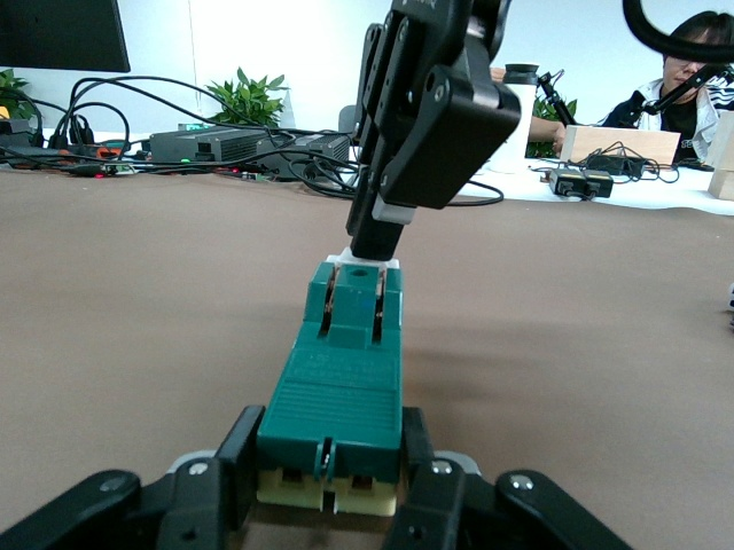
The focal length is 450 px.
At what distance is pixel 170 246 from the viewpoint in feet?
1.218

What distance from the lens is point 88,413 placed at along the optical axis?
179mm

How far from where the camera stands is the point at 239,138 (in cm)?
76.7

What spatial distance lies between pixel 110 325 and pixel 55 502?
163mm

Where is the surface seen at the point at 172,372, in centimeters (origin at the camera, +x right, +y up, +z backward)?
(-9.3, -4.4, -20.8)

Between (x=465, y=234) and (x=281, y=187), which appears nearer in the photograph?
(x=465, y=234)

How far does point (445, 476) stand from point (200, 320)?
7.36 inches

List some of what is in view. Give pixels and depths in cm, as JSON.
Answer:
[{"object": "load switch", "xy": [338, 367], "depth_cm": 16.3}]

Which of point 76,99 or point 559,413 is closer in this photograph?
point 559,413

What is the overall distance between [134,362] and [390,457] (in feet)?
0.481

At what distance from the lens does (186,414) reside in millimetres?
181

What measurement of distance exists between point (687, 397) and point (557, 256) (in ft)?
0.682

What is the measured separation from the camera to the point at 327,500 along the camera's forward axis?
140 millimetres

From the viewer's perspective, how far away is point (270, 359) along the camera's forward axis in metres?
0.222

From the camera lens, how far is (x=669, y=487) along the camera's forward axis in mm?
158

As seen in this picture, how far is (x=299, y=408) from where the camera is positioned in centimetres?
14.2

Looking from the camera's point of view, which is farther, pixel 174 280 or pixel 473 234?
pixel 473 234

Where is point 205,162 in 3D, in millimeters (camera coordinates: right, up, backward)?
(-261, 188, -705)
